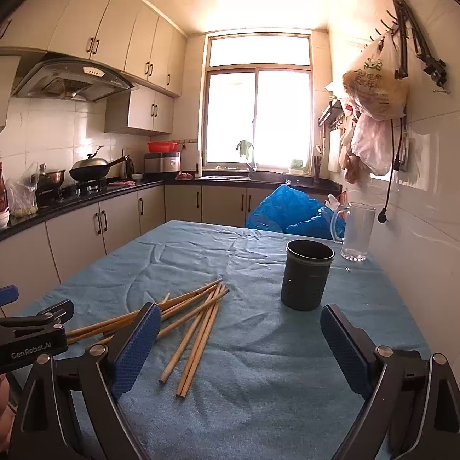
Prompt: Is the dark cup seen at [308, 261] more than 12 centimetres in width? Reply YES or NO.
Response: NO.

